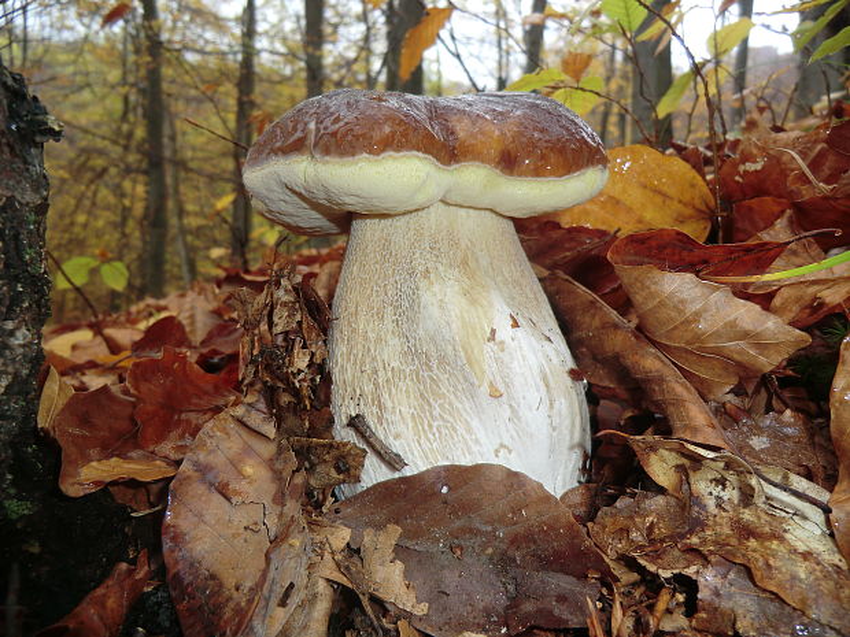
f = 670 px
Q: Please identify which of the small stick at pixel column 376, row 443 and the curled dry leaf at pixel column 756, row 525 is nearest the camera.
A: The curled dry leaf.
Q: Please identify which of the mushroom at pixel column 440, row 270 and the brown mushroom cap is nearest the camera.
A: The brown mushroom cap.
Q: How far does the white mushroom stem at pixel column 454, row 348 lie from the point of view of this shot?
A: ~21.3 cm.
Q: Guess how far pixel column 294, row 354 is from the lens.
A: ~22.1 cm.
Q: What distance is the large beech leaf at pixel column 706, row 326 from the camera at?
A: ~20.1 cm.
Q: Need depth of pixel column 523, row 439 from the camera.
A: ~20.8 cm.
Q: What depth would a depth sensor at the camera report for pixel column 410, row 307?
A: ~21.9 cm.
